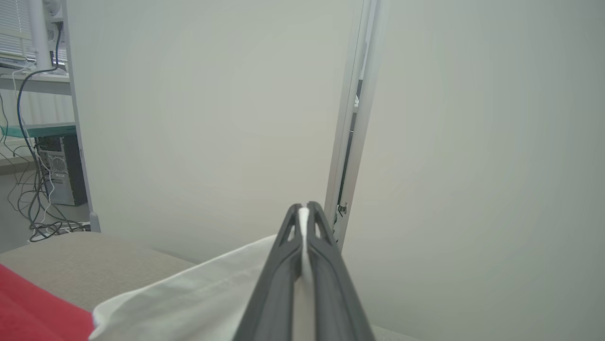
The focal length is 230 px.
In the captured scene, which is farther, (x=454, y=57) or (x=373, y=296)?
(x=373, y=296)

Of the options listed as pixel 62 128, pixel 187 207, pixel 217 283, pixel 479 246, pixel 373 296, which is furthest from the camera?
pixel 62 128

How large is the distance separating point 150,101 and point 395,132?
29.83 inches

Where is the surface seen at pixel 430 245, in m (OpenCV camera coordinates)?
(0.333, 0.195, 0.604)

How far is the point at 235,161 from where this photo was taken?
71.9 centimetres

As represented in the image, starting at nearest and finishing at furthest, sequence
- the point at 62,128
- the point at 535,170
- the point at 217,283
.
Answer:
the point at 217,283 → the point at 535,170 → the point at 62,128

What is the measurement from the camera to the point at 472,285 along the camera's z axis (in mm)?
587

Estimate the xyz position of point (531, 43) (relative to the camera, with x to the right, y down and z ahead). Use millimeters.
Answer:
(468, -258, 454)

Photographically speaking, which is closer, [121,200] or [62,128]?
[121,200]

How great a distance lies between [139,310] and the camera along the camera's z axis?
10.1 cm

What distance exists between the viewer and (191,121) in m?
0.729

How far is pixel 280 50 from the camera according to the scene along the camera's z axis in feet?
2.003

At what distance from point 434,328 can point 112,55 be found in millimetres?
1305

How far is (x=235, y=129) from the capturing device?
2.279 ft

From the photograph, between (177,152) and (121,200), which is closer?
(177,152)

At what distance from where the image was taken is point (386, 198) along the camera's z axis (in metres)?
0.618

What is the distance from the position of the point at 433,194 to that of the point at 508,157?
17.5cm

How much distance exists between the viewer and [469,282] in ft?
1.929

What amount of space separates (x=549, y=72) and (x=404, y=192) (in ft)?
1.260

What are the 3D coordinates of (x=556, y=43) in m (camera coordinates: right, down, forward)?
(0.511, -0.255, 0.439)

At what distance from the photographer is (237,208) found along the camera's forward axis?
75.5 cm

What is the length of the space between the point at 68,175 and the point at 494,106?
1.873 m

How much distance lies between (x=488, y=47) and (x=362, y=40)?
0.264 meters
